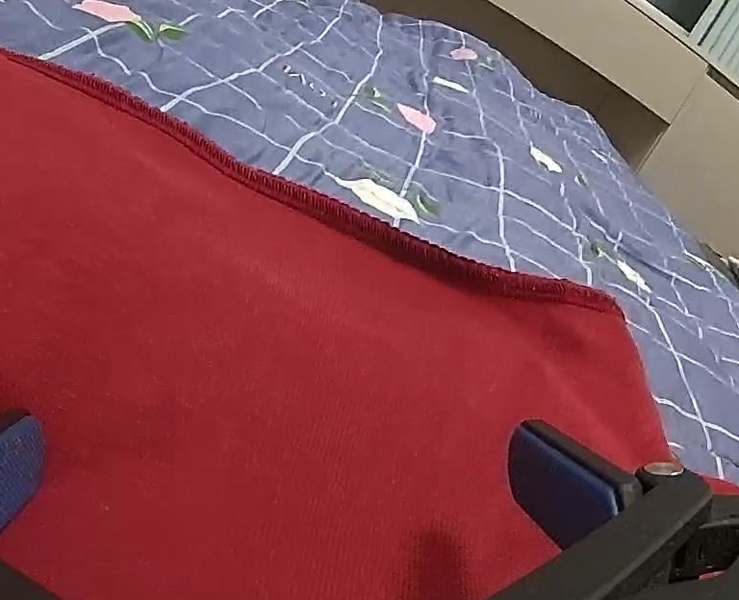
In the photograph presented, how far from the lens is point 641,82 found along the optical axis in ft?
5.315

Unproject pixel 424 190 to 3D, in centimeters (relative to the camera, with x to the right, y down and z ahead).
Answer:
(3.7, -7.1, 46.8)

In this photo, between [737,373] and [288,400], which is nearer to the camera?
[288,400]

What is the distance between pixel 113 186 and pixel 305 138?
0.738 feet

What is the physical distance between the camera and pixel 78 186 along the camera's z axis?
0.195m

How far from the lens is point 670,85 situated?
1.617 metres

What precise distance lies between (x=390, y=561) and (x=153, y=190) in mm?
139

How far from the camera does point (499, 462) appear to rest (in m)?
0.203

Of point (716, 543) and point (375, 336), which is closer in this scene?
point (716, 543)

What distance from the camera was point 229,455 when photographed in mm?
157

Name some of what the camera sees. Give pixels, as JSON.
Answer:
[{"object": "quilt", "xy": [364, 91]}]

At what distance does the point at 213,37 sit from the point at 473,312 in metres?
0.337

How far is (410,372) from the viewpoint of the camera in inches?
8.61

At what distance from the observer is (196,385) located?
166 millimetres

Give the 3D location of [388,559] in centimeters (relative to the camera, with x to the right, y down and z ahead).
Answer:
(0.5, 5.9, 15.8)

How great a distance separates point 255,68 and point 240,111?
11.2cm

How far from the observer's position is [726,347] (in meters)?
0.534

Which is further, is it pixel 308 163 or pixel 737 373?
pixel 737 373
